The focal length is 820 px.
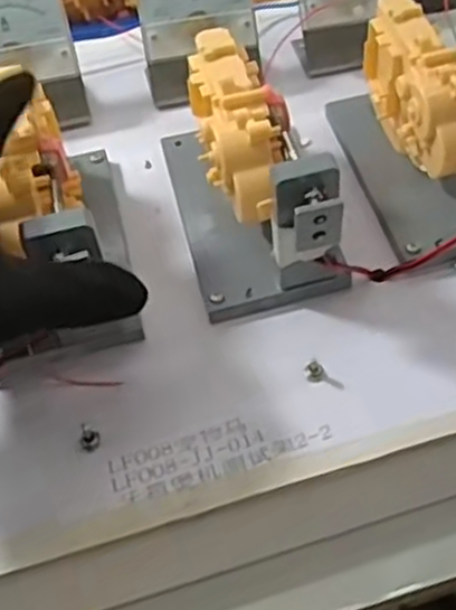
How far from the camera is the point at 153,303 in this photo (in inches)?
15.39

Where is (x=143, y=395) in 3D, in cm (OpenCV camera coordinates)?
(-3.6, 3.8, 36.9)

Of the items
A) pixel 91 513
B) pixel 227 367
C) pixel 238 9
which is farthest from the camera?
pixel 238 9

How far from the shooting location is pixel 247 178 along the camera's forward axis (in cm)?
35.1

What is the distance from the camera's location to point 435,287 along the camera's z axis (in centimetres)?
38.4

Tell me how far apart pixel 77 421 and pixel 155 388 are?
0.035 meters

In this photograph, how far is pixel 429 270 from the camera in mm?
390

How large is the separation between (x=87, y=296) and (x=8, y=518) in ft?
0.308

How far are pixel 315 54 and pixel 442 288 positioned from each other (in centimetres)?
17.0

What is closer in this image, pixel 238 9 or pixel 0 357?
pixel 0 357

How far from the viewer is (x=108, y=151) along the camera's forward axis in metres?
0.460

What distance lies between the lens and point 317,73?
1.567 feet

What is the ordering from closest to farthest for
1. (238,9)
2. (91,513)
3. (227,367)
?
(91,513) < (227,367) < (238,9)

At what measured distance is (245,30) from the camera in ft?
1.479

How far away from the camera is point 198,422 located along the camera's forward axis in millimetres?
358

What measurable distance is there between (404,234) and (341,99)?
0.342 ft

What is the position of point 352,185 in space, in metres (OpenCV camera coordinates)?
(0.066, -0.063, 0.428)

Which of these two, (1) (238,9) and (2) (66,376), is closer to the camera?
(2) (66,376)

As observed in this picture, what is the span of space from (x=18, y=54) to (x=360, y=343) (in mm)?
241

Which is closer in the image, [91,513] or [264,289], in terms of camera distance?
[91,513]

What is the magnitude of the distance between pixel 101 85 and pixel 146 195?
0.096 meters

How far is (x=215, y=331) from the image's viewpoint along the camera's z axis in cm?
38.1

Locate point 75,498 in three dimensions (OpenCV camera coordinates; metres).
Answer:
(-0.058, 0.074, 0.340)
